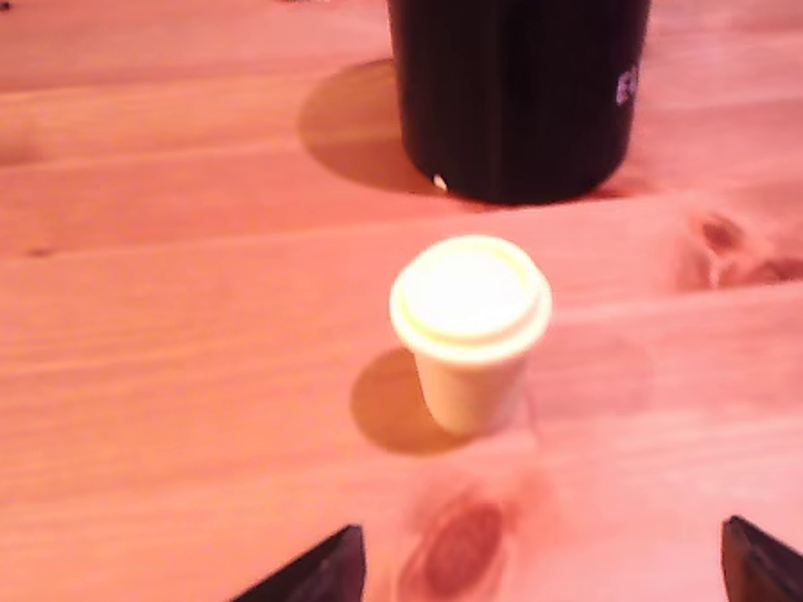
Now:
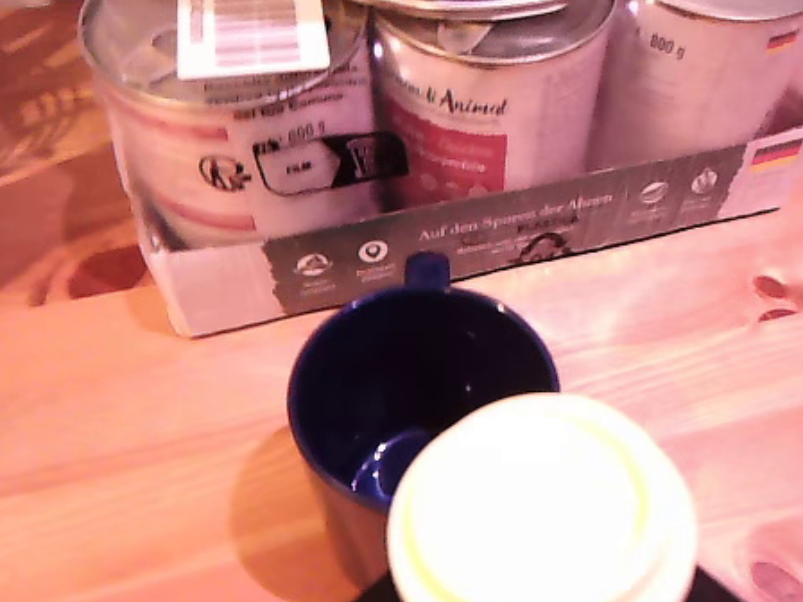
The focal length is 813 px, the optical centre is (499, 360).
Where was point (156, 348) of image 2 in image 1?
[247, 2]
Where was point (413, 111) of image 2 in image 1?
out of view
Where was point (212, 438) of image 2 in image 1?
[290, 64]
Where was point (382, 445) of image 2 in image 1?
hidden
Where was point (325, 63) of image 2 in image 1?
out of view
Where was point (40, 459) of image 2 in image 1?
[116, 64]
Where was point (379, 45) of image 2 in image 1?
out of view
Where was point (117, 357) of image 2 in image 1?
[207, 5]
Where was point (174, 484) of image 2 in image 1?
[246, 91]
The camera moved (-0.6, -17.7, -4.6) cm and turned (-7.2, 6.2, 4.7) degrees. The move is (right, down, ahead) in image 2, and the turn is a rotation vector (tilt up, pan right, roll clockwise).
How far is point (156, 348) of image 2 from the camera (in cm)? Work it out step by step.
Same point in image 1: (247, 2)
Lens distortion: small
With the camera's turn undone = (247, 2) rotated by (7.2, -6.2, -4.7) degrees = (89, -119)
Disparity in y = -119 - 348 = -467 px
Pixels from centre = -119 - 360 = -479 px
Depth = (focal length · move down - pixels from centre · move ahead) / disparity = (813 · (-17.7) - (-479) · (-4.6)) / (-467) = (-14390.1 - 2203.4) / (-467) = -16593.5 / (-467) = 35.5 cm
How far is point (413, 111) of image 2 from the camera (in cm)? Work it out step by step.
Same point in image 1: out of view, so can't triangulate
Depth ≈ 31.5 cm
